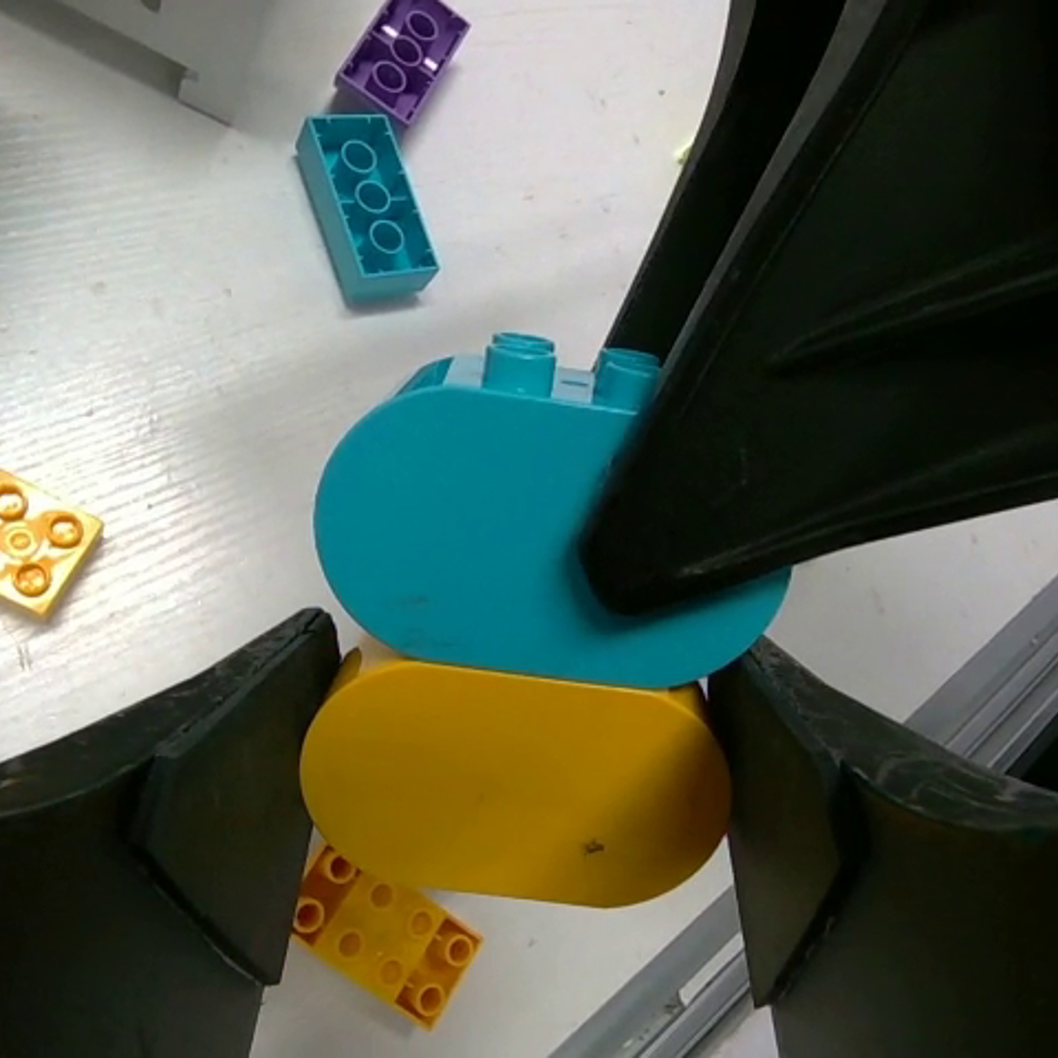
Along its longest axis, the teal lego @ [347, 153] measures 6.8 cm.
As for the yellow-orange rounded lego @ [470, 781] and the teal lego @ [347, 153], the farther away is the teal lego.
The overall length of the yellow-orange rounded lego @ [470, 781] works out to 6.1 cm.
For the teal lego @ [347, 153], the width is 3.6 cm.
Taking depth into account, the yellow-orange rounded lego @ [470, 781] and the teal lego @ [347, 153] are 27.2 cm apart.
